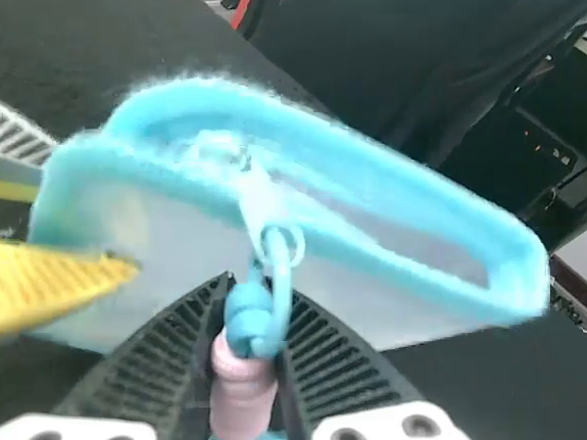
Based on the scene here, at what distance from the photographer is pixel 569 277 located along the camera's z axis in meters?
1.670

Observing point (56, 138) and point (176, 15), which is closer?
point (56, 138)

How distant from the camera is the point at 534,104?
1451mm

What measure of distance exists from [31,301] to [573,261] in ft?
6.072

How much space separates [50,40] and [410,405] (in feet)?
1.480

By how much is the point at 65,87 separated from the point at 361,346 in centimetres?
37.5

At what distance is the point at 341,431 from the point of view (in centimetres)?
8.0

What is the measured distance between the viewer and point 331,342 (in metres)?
0.102

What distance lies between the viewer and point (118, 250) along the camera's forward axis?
0.155 meters

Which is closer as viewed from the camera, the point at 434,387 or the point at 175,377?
the point at 175,377

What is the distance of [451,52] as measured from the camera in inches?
26.16

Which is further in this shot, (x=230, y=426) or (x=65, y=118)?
(x=65, y=118)

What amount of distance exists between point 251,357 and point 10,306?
0.053 metres

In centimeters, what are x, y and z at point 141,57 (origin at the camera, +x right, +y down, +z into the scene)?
(-14.7, -15.7, 44.0)

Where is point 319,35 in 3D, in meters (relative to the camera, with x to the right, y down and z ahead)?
(0.041, -0.299, 0.744)

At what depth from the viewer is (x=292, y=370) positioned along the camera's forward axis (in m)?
0.097

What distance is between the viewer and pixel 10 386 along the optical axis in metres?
0.238
